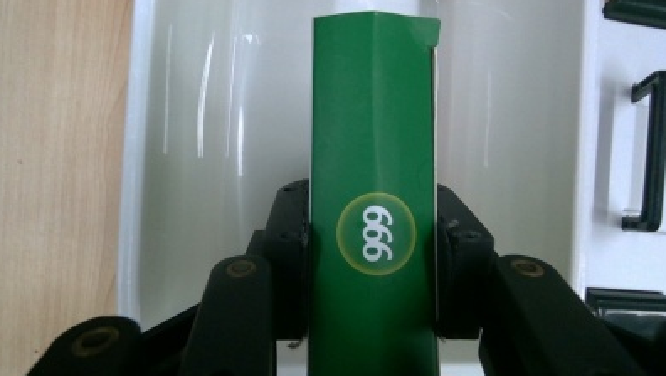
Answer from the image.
Input: For this image, determine the depth of the spot at pixel (x=461, y=69).
Output: around 25.8 centimeters
Input: For this image, determine the depth of the spot at pixel (x=628, y=230).
Output: around 26.0 centimeters
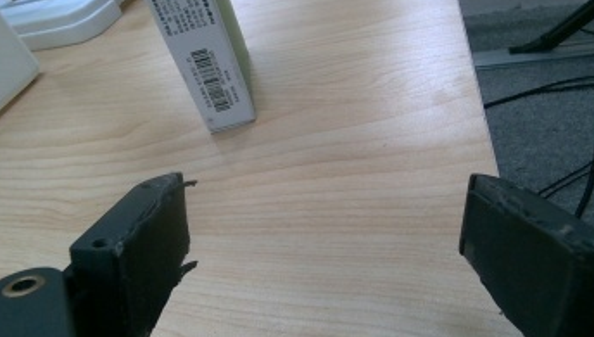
Input: For this image, determine the depth of the spot at pixel (x=518, y=25).
Output: around 132.7 centimeters
Input: For this image, determine the depth of the spot at pixel (x=211, y=187).
Output: around 18.4 centimeters
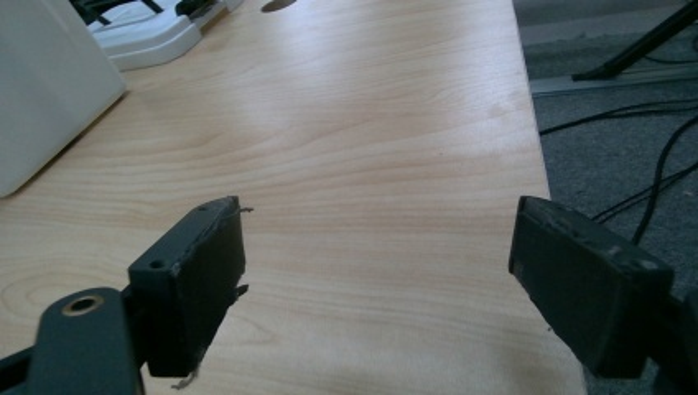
Input: For this image, determine the depth of the spot at pixel (x=583, y=79).
Output: around 117.4 centimeters
Input: For this image, determine the depth of the spot at pixel (x=669, y=102).
Output: around 101.3 centimeters
